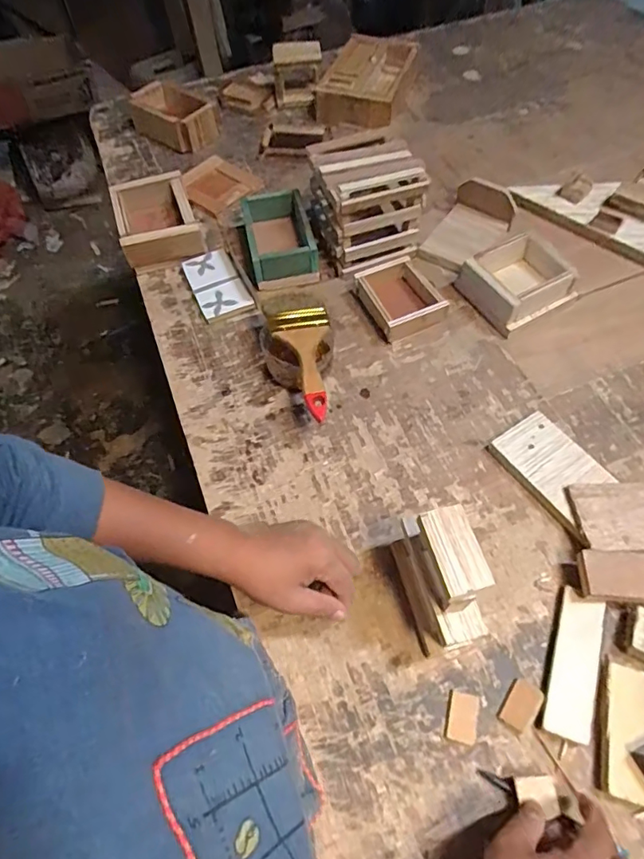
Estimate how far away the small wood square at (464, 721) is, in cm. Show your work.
Opposite edges: (464, 692), (459, 744)
Physical size ≈ 4.6 cm
Apparent size = sqrt((464 - 459)^2 + (744 - 692)^2) = 52 px
Focal length ≈ 510 px
Distance = focal length * physical size / apparent size = 510 * 4.6 / 52 = 45.1 cm
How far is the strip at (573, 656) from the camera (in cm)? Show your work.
Opposite edges: (582, 599), (563, 739)
Physical size ≈ 12.8 cm
Apparent size = sqrt((582 - 563)^2 + (739 - 599)^2) = 141 px
Distance = focal length * physical size / apparent size = 510 * 12.8 / 141 = 46.3 cm
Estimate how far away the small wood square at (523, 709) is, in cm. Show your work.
Opposite edges: (532, 683), (509, 728)
Physical size ≈ 4.5 cm
Apparent size = sqrt((532 - 509)^2 + (728 - 683)^2) = 51 px
Distance = focal length * physical size / apparent size = 510 * 4.5 / 51 = 45.0 cm
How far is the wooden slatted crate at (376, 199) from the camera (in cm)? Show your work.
Opposite edges: (354, 147), (354, 273)
Physical size ≈ 17.9 cm
Apparent size = 273 - 147 = 126 px
Distance = focal length * physical size / apparent size = 510 * 17.9 / 126 = 72.5 cm
